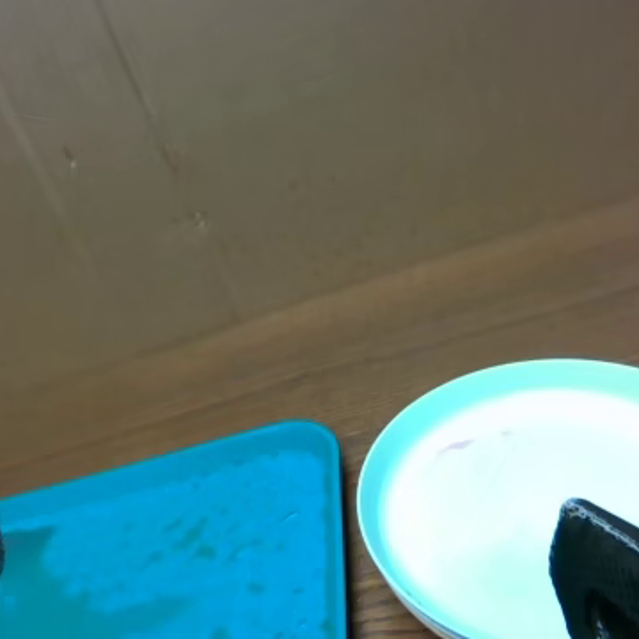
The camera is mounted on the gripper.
With respect to the gripper tips, the lateral displacement of the plate at <545, 432> is 15 cm right.
Only counting the approach direction, the plate at <545, 432> is forward of the fingertip plane by 20 cm.
